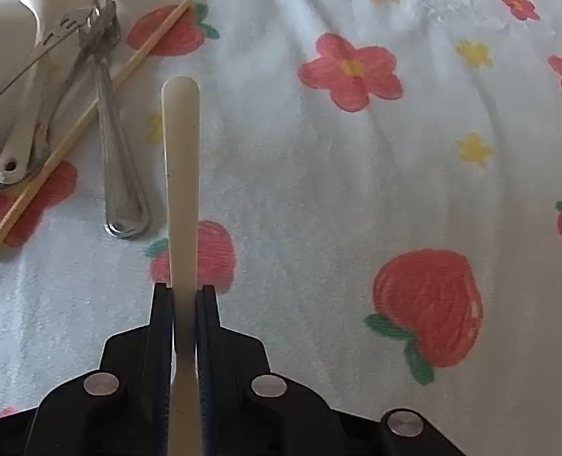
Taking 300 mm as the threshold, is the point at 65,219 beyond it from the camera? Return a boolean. False
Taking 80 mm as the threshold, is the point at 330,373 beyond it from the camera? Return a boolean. True
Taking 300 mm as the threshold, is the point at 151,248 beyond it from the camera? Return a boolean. False
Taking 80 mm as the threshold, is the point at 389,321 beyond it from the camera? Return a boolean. True
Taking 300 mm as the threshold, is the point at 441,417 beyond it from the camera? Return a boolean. False
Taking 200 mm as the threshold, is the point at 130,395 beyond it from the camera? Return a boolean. False
